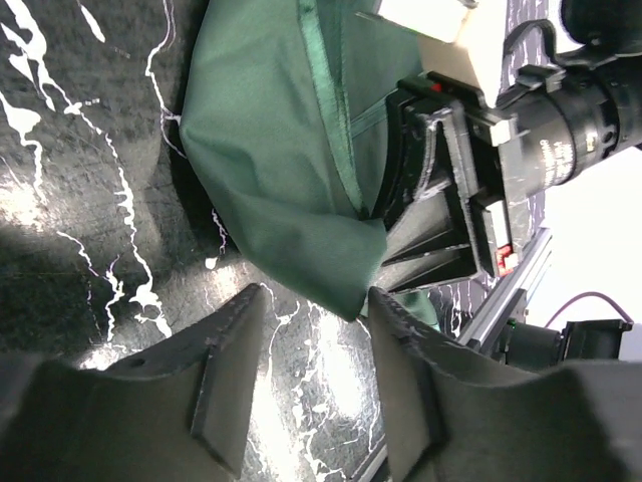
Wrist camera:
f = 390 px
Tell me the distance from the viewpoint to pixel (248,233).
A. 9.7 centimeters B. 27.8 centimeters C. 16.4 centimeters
C
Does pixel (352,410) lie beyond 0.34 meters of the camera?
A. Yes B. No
B
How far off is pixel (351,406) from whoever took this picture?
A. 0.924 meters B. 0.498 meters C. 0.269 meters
C
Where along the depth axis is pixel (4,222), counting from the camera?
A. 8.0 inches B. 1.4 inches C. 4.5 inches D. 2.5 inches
C
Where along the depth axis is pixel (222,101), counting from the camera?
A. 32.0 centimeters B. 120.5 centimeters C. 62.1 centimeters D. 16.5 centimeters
D
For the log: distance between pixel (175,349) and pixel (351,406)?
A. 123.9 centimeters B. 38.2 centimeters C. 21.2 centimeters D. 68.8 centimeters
C
